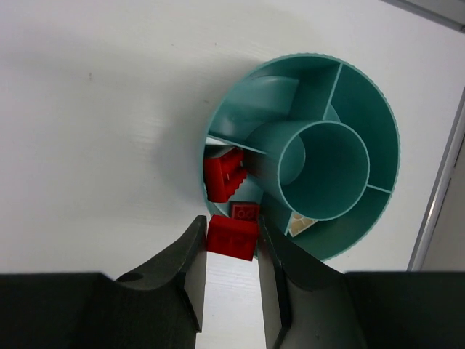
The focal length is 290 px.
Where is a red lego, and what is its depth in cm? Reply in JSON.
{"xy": [231, 238], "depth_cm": 12.9}
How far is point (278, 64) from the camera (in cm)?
20.0
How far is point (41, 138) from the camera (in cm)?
24.3
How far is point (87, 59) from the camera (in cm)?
24.0
